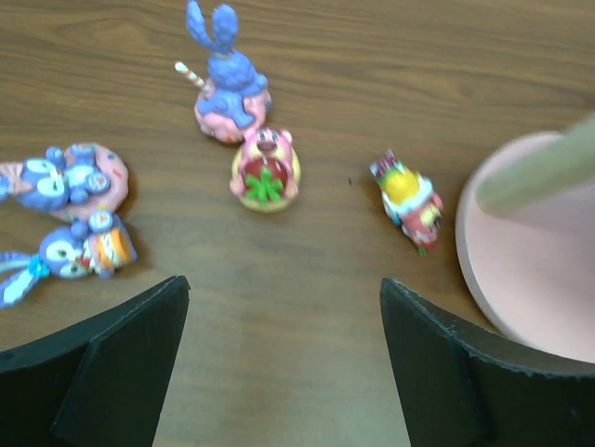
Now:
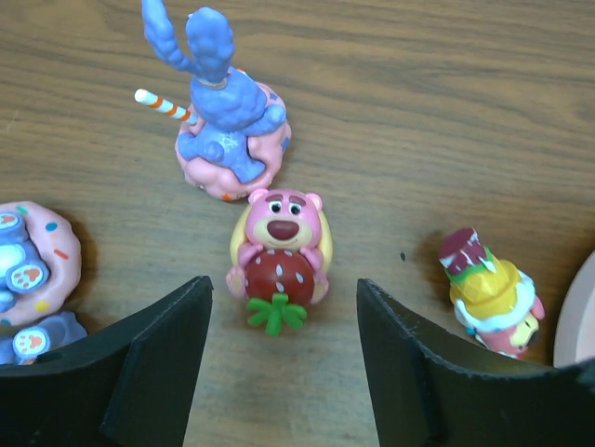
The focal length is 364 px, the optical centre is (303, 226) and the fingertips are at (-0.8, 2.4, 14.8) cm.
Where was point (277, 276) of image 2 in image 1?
[264, 164]
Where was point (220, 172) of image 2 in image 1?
[225, 120]
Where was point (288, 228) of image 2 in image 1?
[270, 145]
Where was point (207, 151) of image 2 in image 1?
[218, 104]
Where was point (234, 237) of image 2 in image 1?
[235, 161]
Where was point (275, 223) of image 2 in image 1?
[262, 144]
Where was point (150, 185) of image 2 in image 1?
[175, 137]
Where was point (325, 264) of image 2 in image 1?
[295, 176]
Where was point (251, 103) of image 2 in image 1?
[246, 70]
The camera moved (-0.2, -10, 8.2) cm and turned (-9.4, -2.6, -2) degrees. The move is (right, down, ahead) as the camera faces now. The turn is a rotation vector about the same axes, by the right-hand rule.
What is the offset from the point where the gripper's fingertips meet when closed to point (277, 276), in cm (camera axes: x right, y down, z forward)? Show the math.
Match in image 1: (264, 164)
Lens distortion: small
Corrected for the turn = (264, 164) rotated by (9.4, 2.6, 2) degrees = (283, 99)
Parallax in y = 99 - 276 = -177 px
Pixels from centre = 99 - 226 = -127 px
Depth = (focal length × move down - pixels from centre × move ahead) / parallax = (364 × (-10) - (-127) × 8.2) / (-177) = (-3640 - (-1041.4)) / (-177) = -2598.6 / (-177) = 14.7 cm
Right of the camera = (x - centre x) × depth / focal length = (277 - 303) × 14.7 / 364 = -1.1 cm
Down from the camera = (y - centre y) × depth / focal length = (276 - 226) × 14.7 / 364 = 2.0 cm
Offset = (right, down, depth) - fingertips = (-1.1, 2.0, 14.7) - (-0.8, 2.4, 14.8) = (-0.3, -0.4, -0.1) cm
Would closing now pinch that exact spot? yes
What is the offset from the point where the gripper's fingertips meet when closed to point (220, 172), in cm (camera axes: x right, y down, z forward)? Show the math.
Match in image 1: (225, 120)
Lens distortion: small
Corrected for the turn = (225, 120) rotated by (9.4, 2.6, 2) degrees = (243, 50)
Parallax in y = 50 - 172 = -122 px
Pixels from centre = 50 - 226 = -176 px
Depth = (focal length × move down - pixels from centre × move ahead) / parallax = (364 × (-10) - (-176) × 8.2) / (-122) = (-3640 - (-1443.2)) / (-122) = -2196.8 / (-122) = 18.0 cm
Right of the camera = (x - centre x) × depth / focal length = (220 - 303) × 18.0 / 364 = -4.1 cm
Down from the camera = (y - centre y) × depth / focal length = (172 - 226) × 18.0 / 364 = -2.7 cm
Offset = (right, down, depth) - fingertips = (-4.1, -2.7, 18.0) - (-0.8, 2.4, 14.8) = (-3.3, -5.1, 3.2) cm
Would closing now pinch that exact spot? no
